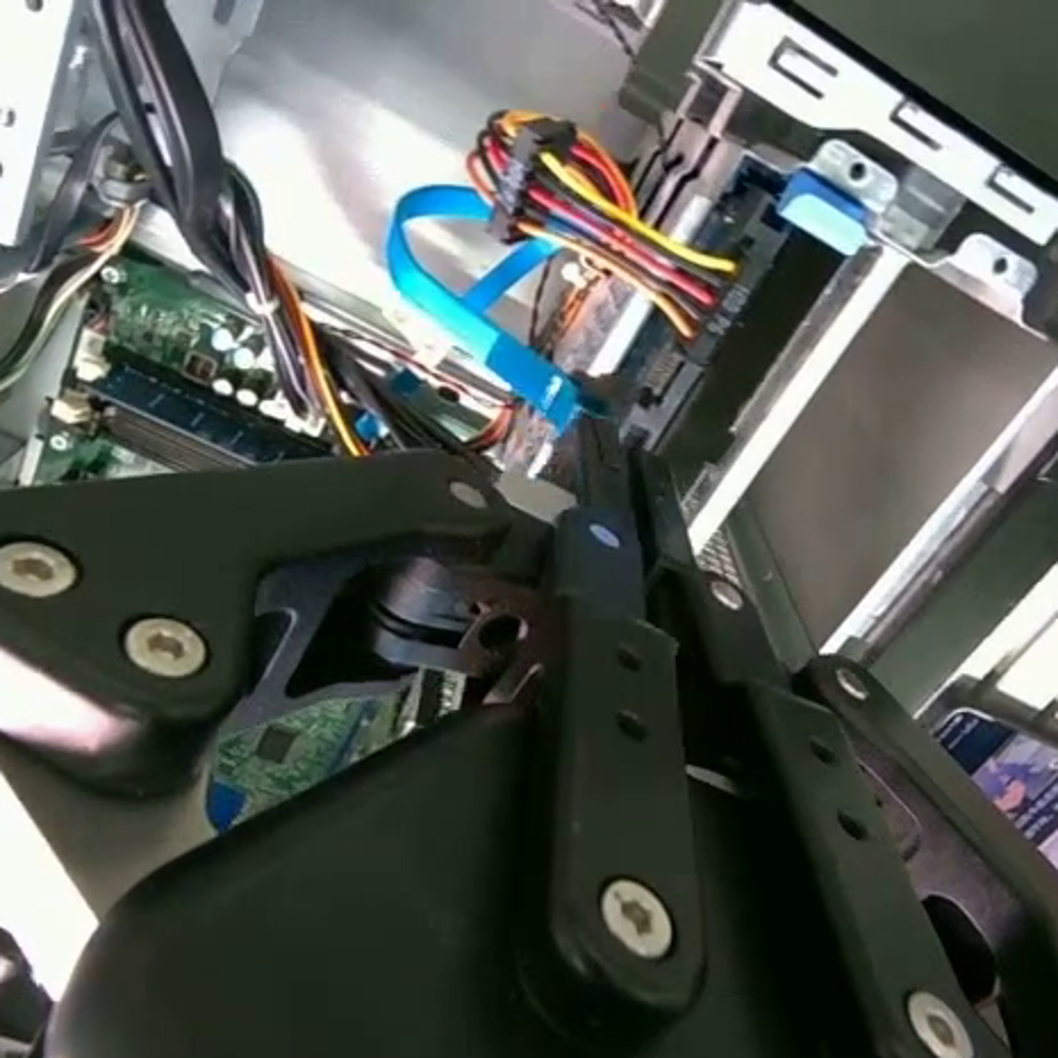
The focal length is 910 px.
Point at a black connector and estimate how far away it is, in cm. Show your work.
Position in the image: (542, 137)
Opposite edges: (498, 236), (557, 118)
Size in pixels = √((557 − 498)² + (236 − 118)²) = 132 px
Physical size ≈ 2.5 cm
Distance = focal length × physical size / size in pixels = 910 × 2.5 / 132 = 17.2 cm
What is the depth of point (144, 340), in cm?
32.7
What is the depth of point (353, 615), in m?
0.111
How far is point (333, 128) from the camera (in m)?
0.310
